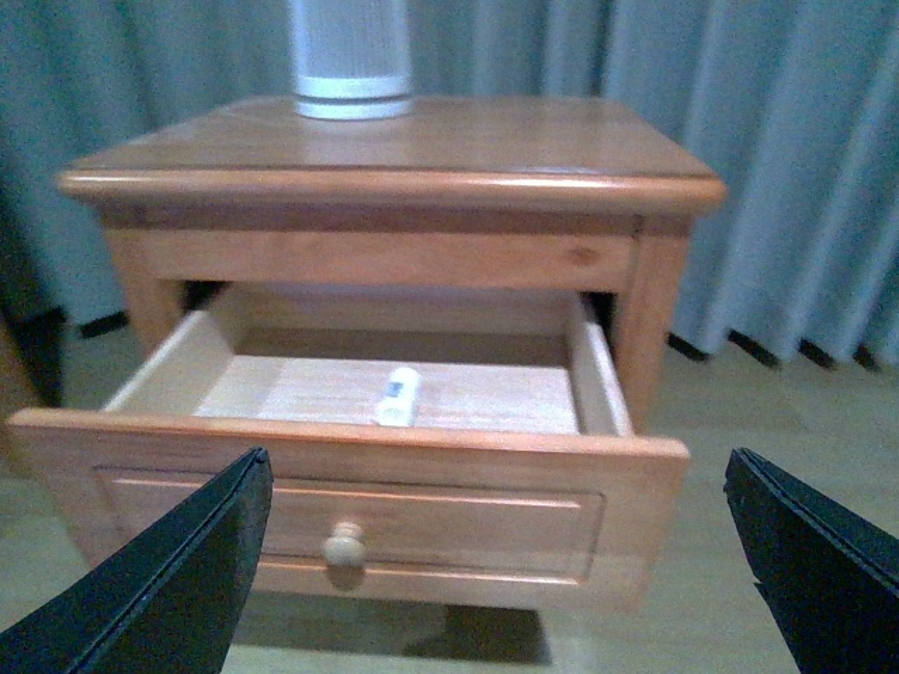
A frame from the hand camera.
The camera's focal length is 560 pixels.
Prompt: Left or right: where is the open drawer at column 423, row 492 relative to the jaws?
Response: left

Prompt: Is the gap between the fingertips and the bottle at column 398, row 395 smaller than 20 centimetres?
Response: no

Prompt: Tool tip moves 30 centimetres along its heading. Still short of the open drawer at column 423, row 492 afterwards?
Response: no

